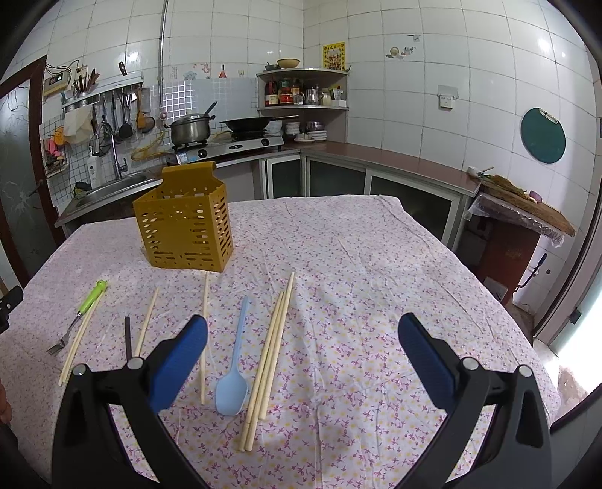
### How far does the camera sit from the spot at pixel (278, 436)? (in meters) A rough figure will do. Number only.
0.16

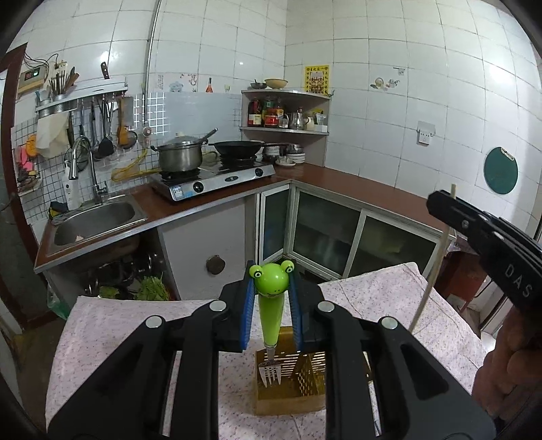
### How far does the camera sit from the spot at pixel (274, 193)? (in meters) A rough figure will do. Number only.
1.34

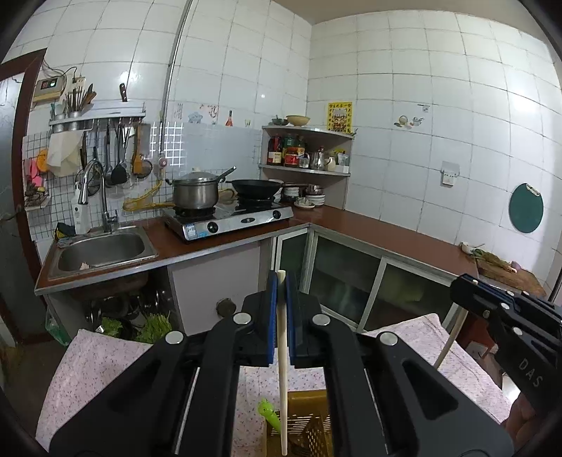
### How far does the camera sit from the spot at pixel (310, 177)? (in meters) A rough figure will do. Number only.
1.97

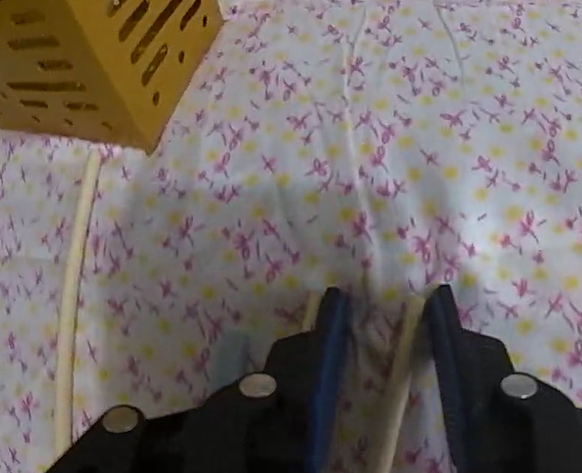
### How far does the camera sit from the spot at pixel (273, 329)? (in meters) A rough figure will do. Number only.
0.13

